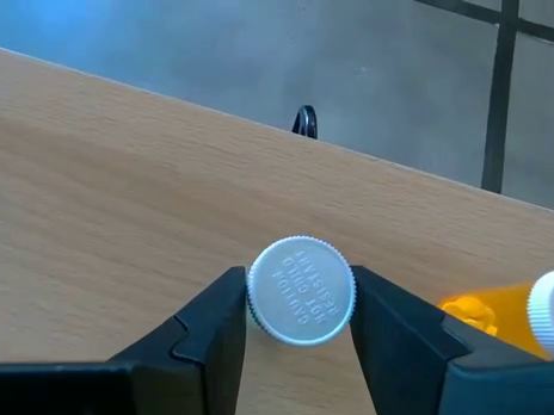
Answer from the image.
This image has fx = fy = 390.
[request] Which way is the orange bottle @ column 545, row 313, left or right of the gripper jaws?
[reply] right
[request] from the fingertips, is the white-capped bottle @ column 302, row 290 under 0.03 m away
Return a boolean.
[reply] true
